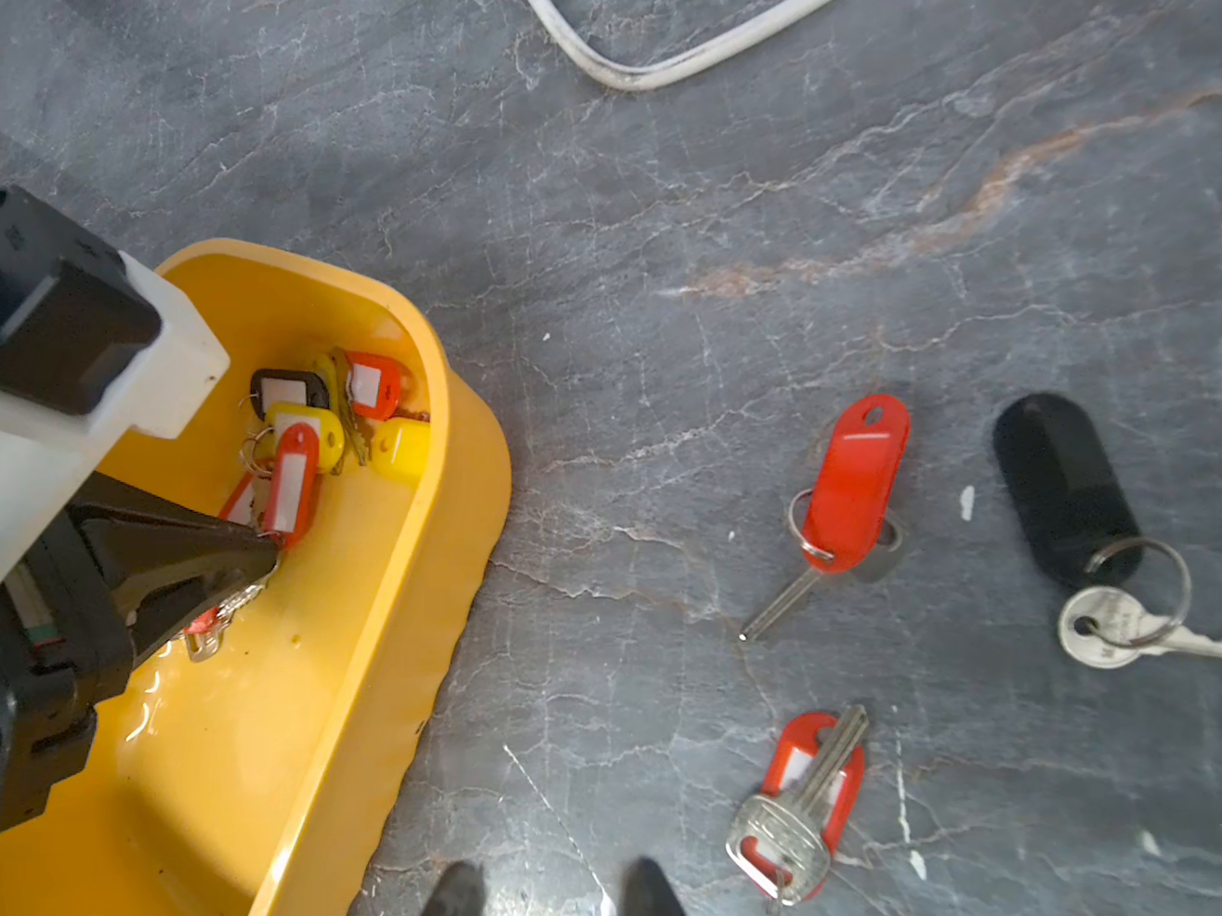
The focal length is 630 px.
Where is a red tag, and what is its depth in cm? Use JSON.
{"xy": [862, 459], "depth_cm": 17.2}
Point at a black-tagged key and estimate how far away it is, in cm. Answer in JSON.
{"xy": [1061, 482], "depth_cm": 15.8}
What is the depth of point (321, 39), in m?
0.32
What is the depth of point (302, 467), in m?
0.25
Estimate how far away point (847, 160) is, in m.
0.20
